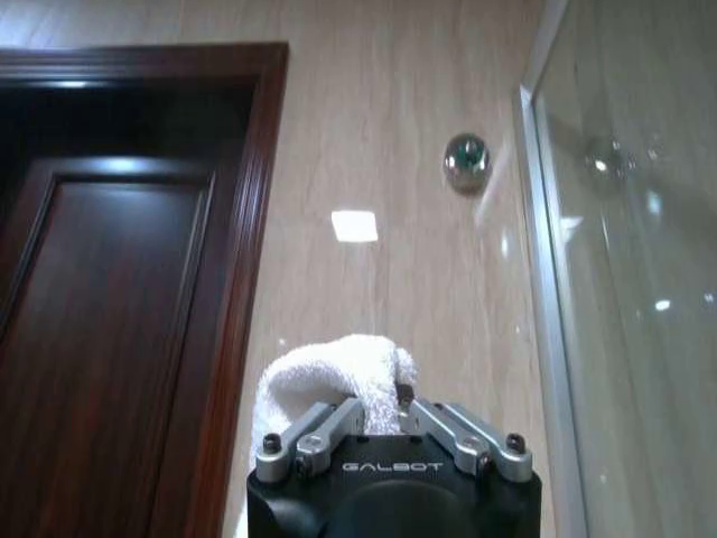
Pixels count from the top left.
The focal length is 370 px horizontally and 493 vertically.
camera distance the point at (x=380, y=127) minus the point at (x=363, y=411) ... 618 mm
distance the point at (x=573, y=253) to the point at (x=262, y=500) ... 643 mm
Distance (the point at (x=220, y=169), the point at (x=102, y=185)) ... 316 mm
depth to the point at (x=102, y=185) ... 922 mm
lens-to-point at (x=220, y=169) distance ... 891 mm
the point at (x=262, y=500) range from camera ... 113 mm
